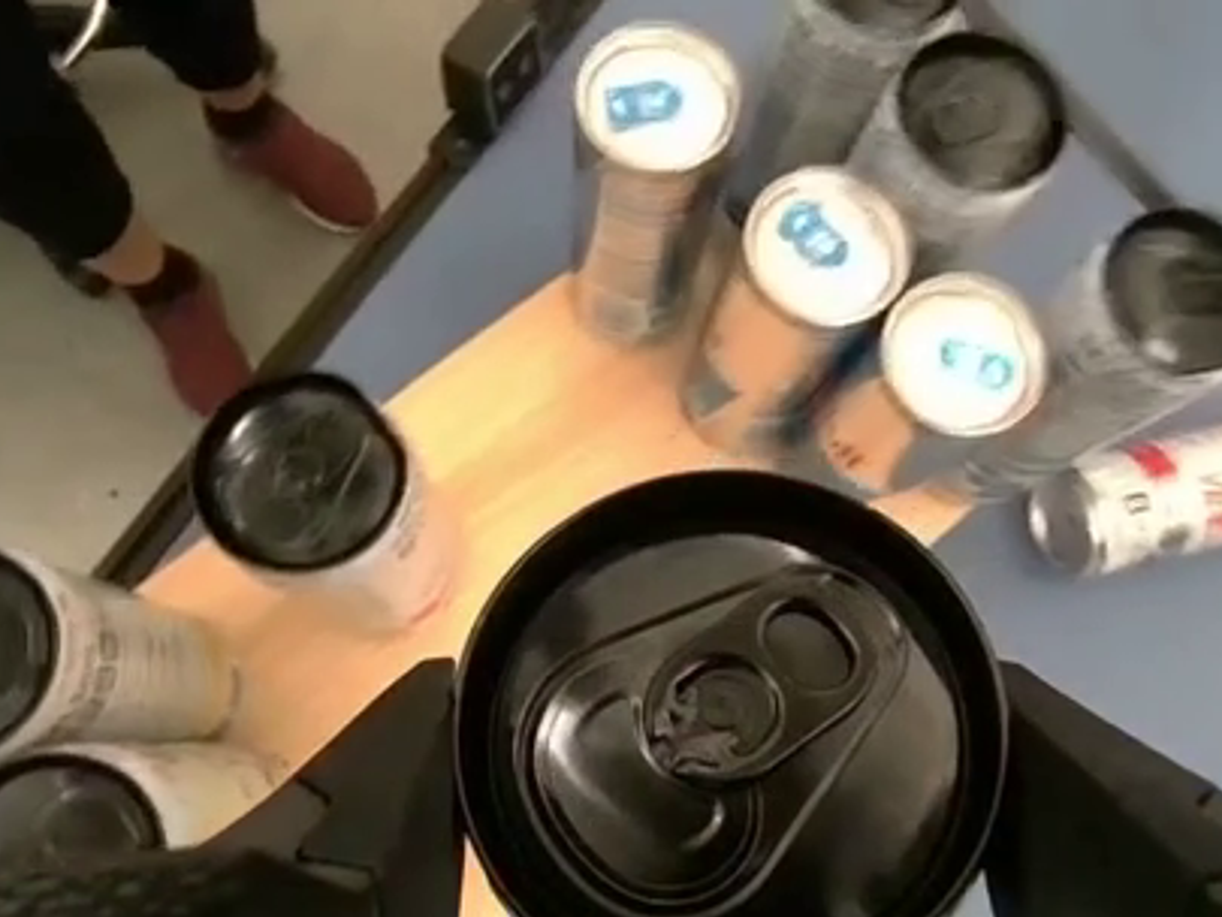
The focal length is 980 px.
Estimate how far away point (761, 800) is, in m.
0.09
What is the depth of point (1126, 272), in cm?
28.3
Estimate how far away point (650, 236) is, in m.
0.33
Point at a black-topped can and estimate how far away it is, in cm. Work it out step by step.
Location: (731, 734)
Edge pixels: (481, 851), (986, 641)
Span in pixels = √((986 − 481)² + (851 − 641)²) = 547 px
Physical span ≈ 5.2 cm
Depth = focal length × physical span ÷ span in pixels = 980 × 5.2 ÷ 547 = 9.3 cm
